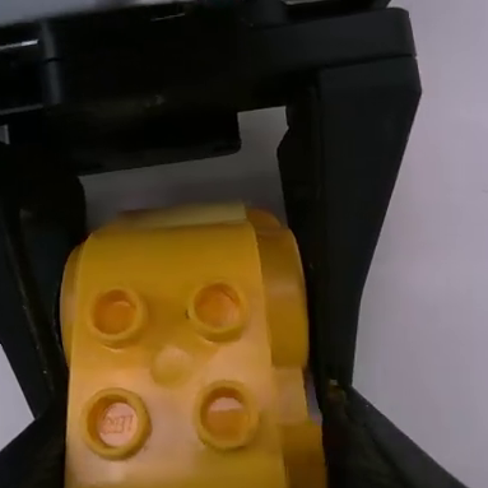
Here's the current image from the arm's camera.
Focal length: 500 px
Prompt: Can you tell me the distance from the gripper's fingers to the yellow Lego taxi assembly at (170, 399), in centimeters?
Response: The straight-line distance between the gripper tips and the yellow Lego taxi assembly at (170, 399) is 1.8 cm.

